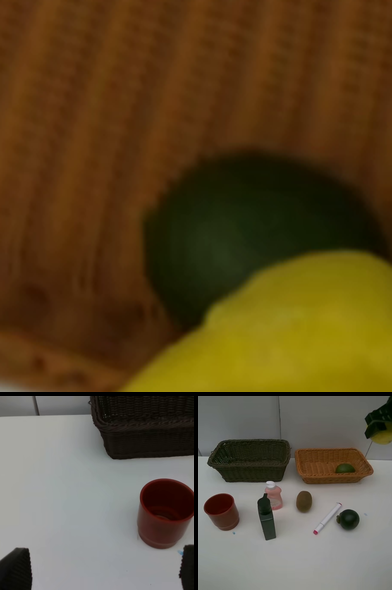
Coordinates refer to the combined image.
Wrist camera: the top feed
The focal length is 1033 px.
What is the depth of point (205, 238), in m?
0.292
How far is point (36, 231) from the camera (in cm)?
35.2
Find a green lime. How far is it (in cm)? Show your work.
Pixel: (255, 227)
Edge pixels: (145, 263), (352, 188)
Size in pixels = sqrt((352 - 145)**2 + (263 - 188)**2) = 220 px
Actual size ~ 6.7 cm
Depth = focal length * actual size / size in pixels = 1033 * 6.7 / 220 = 31.5 cm
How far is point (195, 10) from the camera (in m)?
0.379
